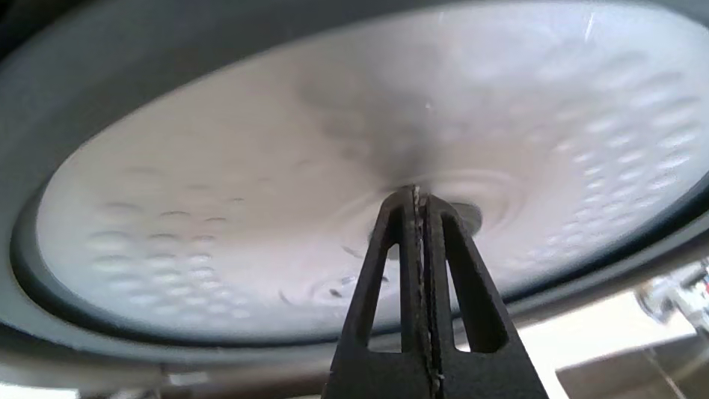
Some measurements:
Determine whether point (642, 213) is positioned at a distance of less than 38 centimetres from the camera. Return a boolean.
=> True
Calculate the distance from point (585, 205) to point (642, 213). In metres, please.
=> About 0.026 metres.
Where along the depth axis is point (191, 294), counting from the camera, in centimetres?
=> About 14.9 centimetres.
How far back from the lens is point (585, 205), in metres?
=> About 0.151 metres.
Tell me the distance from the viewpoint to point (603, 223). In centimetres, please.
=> About 16.3 centimetres.
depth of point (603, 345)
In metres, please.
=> About 0.601 metres.
